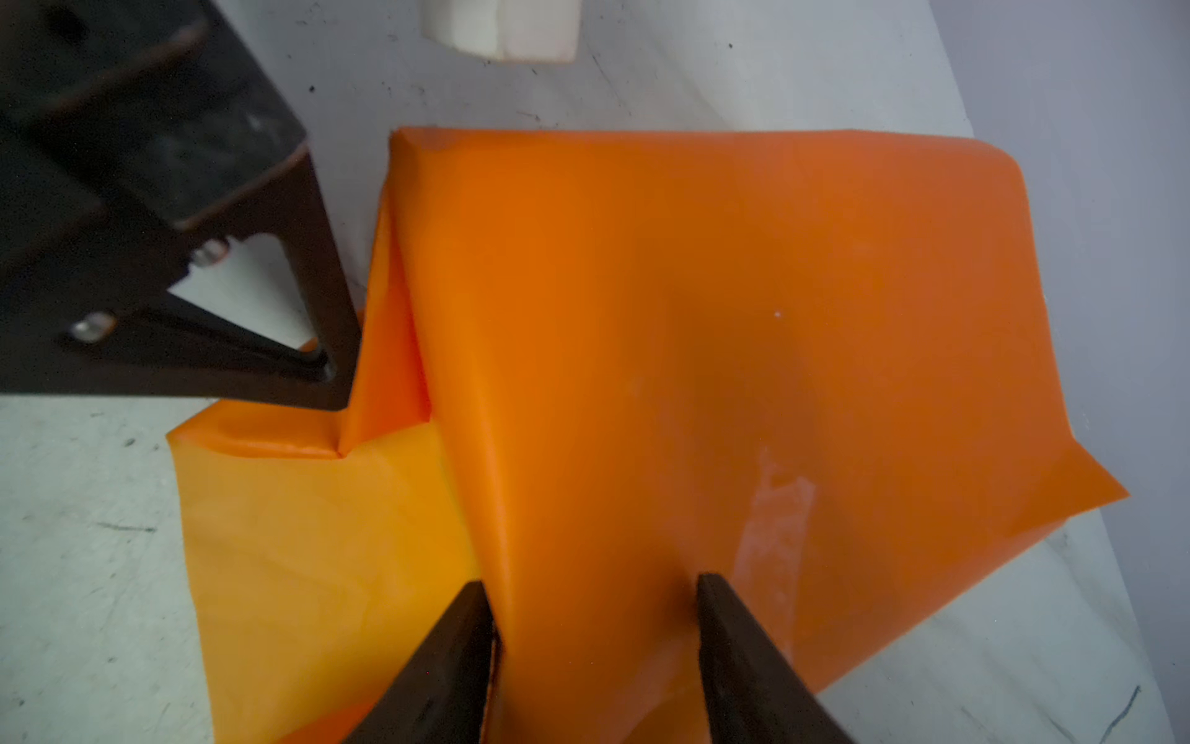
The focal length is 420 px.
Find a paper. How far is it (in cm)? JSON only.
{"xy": [708, 309], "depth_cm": 10.1}
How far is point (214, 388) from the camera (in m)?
0.095
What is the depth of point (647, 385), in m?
0.092
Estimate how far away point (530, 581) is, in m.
0.079
